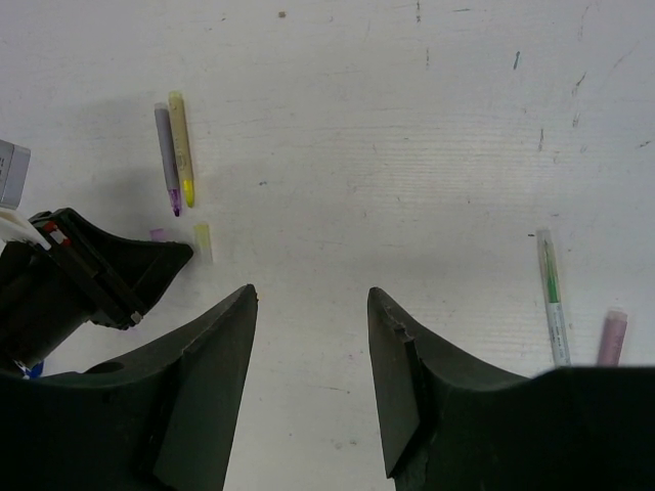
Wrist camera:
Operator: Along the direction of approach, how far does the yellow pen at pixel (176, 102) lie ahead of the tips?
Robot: 254 millimetres.
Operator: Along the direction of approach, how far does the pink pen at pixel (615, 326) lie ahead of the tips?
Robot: 59 millimetres.
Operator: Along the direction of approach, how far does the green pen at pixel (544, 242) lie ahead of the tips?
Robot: 110 millimetres.
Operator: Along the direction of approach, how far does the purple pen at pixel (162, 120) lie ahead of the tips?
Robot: 248 millimetres.
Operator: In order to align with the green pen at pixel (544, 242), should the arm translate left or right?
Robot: Right.
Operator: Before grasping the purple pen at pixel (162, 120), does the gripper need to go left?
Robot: Yes.
